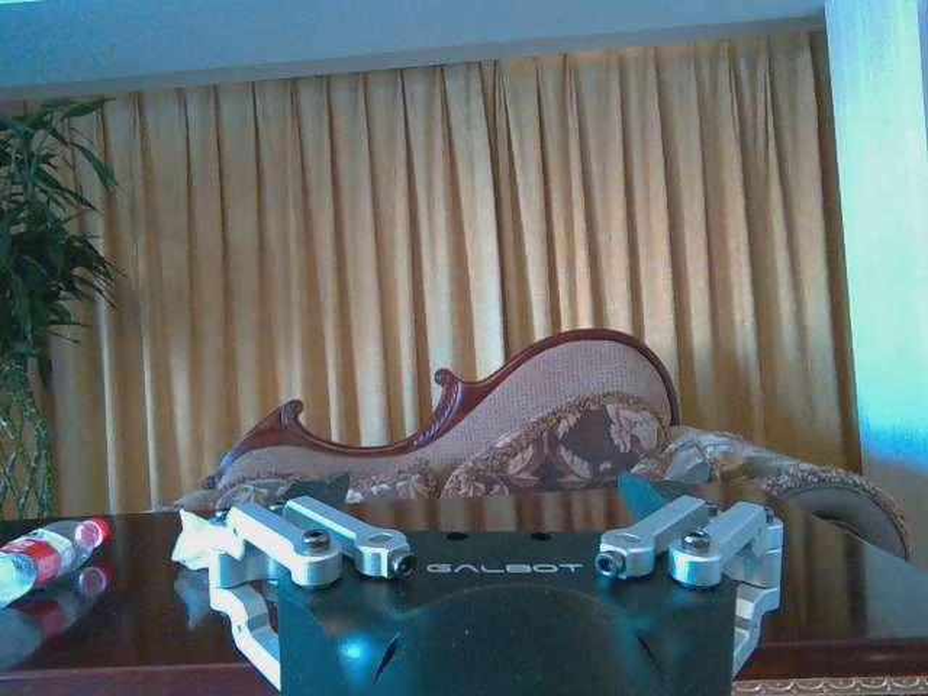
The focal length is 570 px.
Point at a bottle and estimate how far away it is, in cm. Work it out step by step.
Location: (50, 551)
Endpoints: (36, 530), (60, 576)
Size in the image = √((60 − 36)² + (576 − 530)²) = 52 px
Physical size ≈ 5.7 cm
Depth = focal length × physical size / size in the image = 570 × 5.7 / 52 = 62.5 cm
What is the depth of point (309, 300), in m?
2.61
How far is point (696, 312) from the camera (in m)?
2.56
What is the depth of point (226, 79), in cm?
256.1
